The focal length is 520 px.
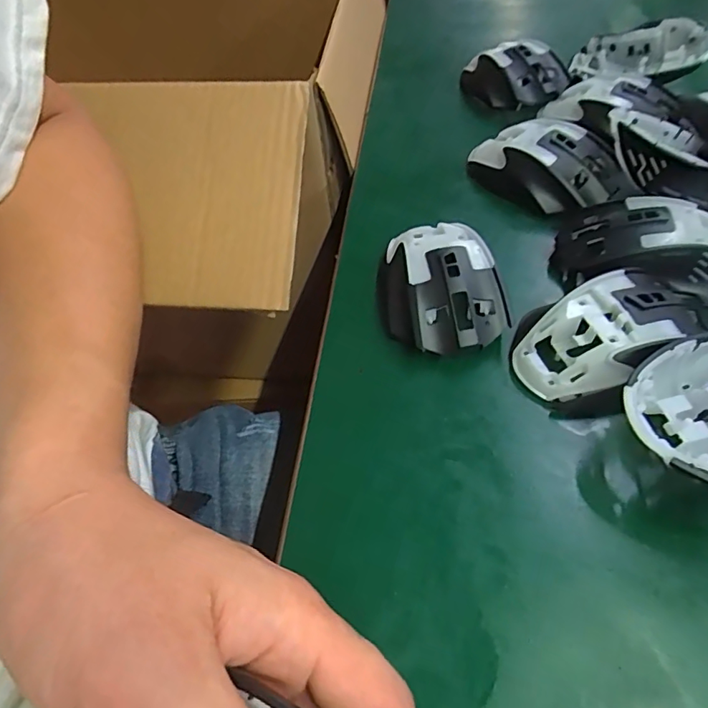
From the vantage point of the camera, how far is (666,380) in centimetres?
25.3

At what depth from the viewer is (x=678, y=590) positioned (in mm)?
228

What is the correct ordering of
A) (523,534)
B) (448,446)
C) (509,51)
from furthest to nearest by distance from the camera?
1. (509,51)
2. (448,446)
3. (523,534)

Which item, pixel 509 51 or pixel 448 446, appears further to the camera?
pixel 509 51

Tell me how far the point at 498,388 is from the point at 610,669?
0.14 meters

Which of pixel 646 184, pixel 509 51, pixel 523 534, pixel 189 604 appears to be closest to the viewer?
pixel 189 604

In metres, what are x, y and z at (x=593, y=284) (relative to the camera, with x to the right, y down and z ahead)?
(0.134, -0.039, 0.288)

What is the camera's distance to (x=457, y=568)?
23.9 cm

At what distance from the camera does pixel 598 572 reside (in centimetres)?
23.6

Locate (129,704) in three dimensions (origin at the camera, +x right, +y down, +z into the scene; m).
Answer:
(-0.053, 0.082, 0.122)

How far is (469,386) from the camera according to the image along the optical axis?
30.0 cm

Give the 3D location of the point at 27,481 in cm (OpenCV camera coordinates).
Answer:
(-10.2, 4.0, 16.1)

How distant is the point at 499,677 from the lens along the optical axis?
212 millimetres

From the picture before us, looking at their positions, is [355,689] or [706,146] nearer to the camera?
[355,689]

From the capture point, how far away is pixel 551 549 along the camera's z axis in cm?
24.2

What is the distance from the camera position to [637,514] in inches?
10.13

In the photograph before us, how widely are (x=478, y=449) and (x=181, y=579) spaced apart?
0.572 feet

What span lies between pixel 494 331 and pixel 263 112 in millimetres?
239

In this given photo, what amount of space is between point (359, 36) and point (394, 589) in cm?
71.2

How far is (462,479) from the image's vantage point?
0.27 m

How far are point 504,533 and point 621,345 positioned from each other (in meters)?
0.11

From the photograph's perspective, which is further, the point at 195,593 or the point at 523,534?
the point at 523,534

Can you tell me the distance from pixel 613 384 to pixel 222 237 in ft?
0.90
